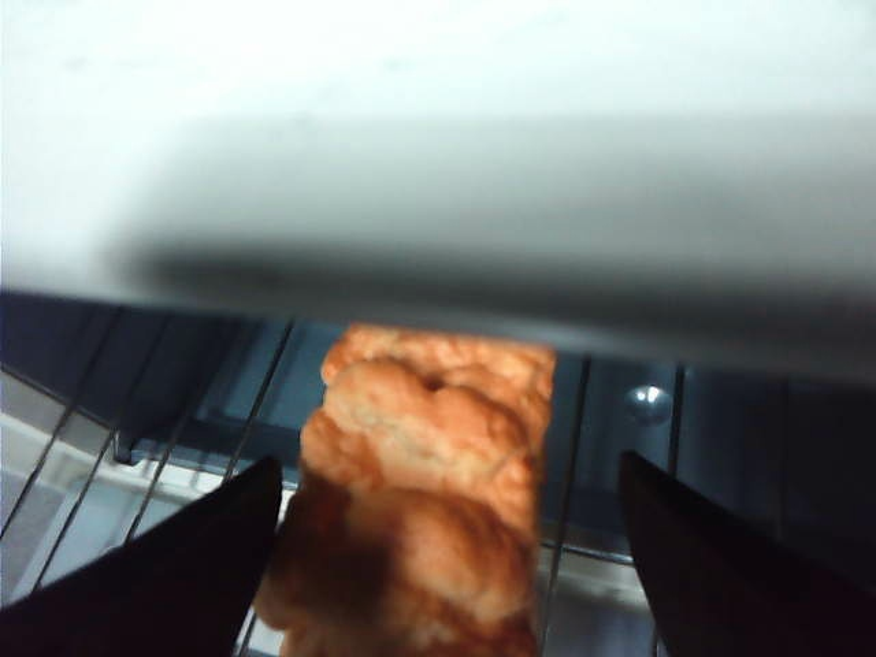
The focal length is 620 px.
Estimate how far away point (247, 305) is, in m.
0.081
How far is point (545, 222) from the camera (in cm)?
6.1
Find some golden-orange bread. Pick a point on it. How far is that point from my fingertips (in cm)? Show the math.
Where the fingertips would meet: pixel (453, 474), depth ≈ 12.3 cm
Golden-orange bread: pixel (385, 430), depth ≈ 11.3 cm
Ahead = object depth − fingertip depth = 11.3 − 12.3 = -1.0 cm
Right of the fingertips ≈ -1.3 cm
Down from the fingertips ≈ -1.1 cm
Straight-line distance = √(ahead² + right² + down²) = √((-1.0)² + (-1.3)² + (-1.1)²) = 2.0 cm
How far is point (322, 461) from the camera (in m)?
0.114
